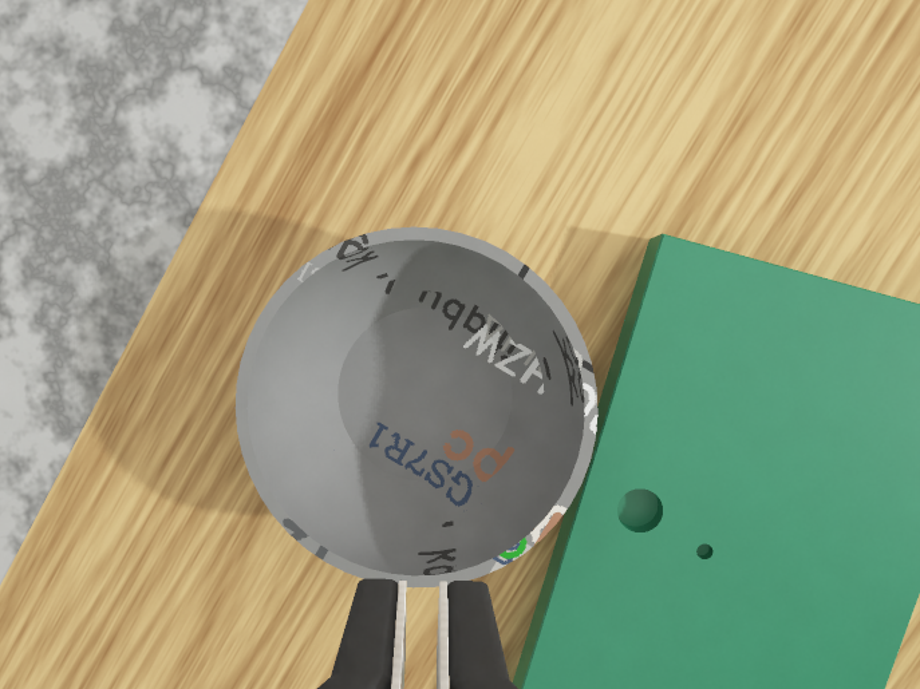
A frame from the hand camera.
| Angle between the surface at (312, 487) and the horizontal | 64° |
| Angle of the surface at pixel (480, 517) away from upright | 32° |
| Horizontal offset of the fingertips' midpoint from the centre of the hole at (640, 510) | 2.3 inches |
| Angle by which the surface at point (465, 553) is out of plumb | 12° |
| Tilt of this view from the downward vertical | 3° |
